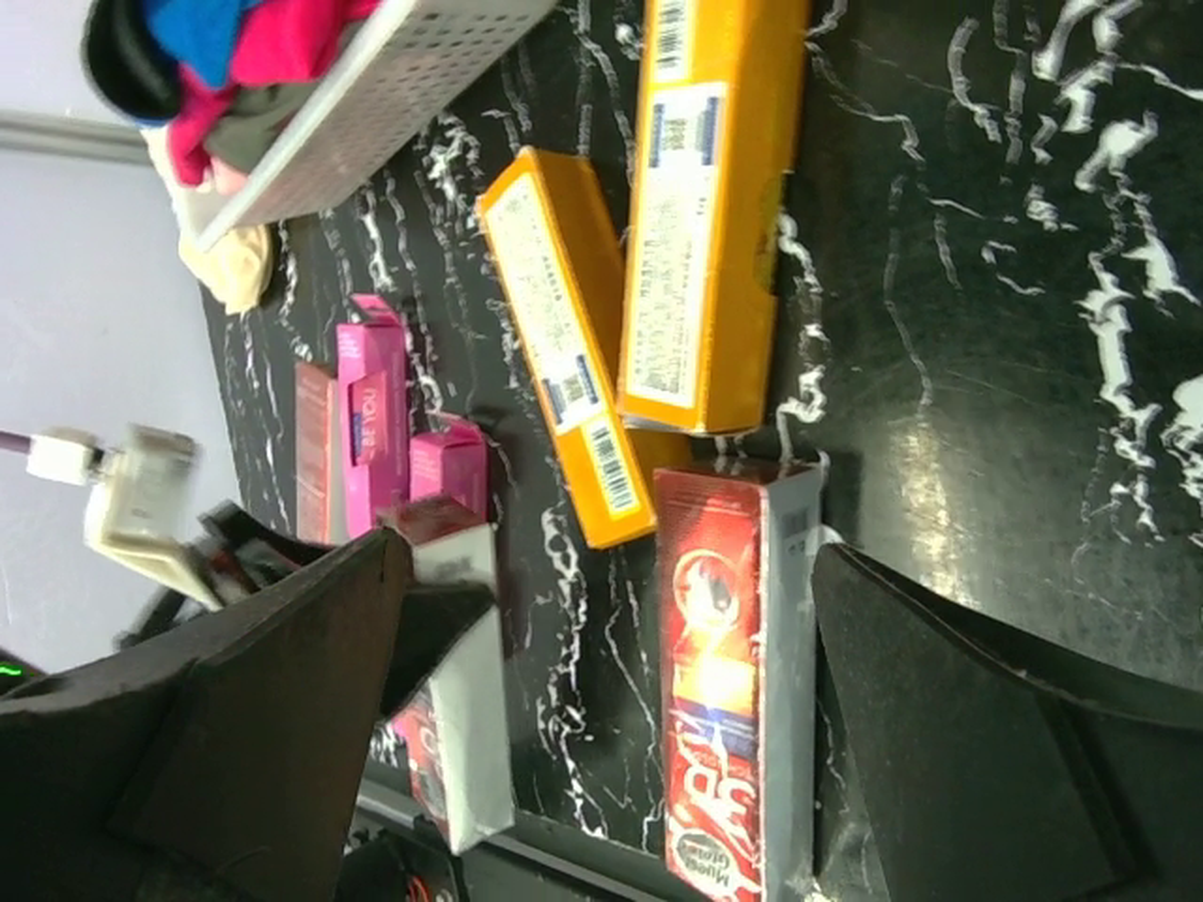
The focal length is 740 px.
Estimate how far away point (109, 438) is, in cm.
79.1
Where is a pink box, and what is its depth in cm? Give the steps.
Position in the image: (373, 365)
Edge pixels: (342, 416), (406, 415)
Apparent span = √((406 - 342)² + (416 - 415)²) = 64 px
Actual span ≈ 4.7 cm
Distance = focal length · actual span / apparent span = 740 · 4.7 / 64 = 54.3 cm
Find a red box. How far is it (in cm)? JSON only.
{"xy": [737, 544], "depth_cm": 28.6}
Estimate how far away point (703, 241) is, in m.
0.276
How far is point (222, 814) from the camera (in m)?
0.083
